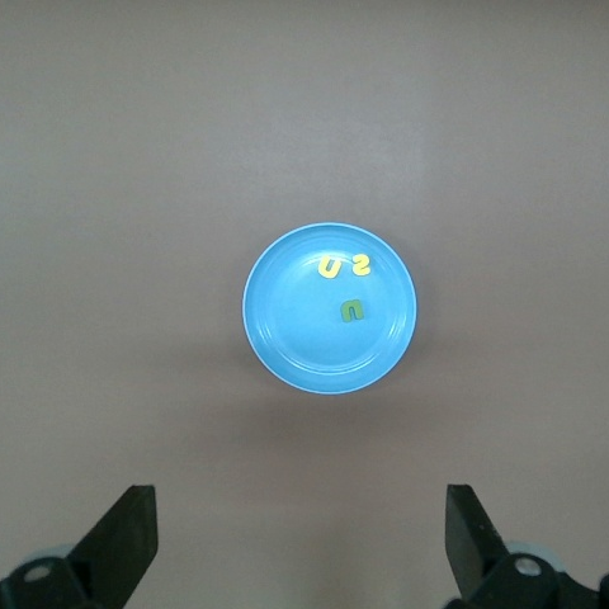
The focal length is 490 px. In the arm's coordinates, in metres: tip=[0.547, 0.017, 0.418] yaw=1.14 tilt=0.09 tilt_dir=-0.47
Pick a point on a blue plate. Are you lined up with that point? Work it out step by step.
Blue plate: at (327, 301)
Going straight down, the gripper lands at: (326, 301)
Error right in the picture ≈ 0.002 m
Error up in the picture ≈ 0.000 m
Picture right, in the arm's axes = (cos(yaw), sin(yaw)) = (cos(1.14), sin(1.14)) = (0.418, 0.909)
Picture up, in the arm's axes = (-sin(yaw), cos(yaw)) = (-0.909, 0.418)
Move = error right · picture right + error up · picture up = 0.002 · (0.418, 0.909) + 0.000 · (-0.909, 0.418) = (0.001, 0.002) m
Target = tip + move = (0.547, 0.017) + (0.001, 0.002) = (0.548, 0.019) m
Length of the move = √(0.001² + 0.002²) = 0.002 m
Lined up (within 0.02 m)? 0.002 < 0.02, so yes
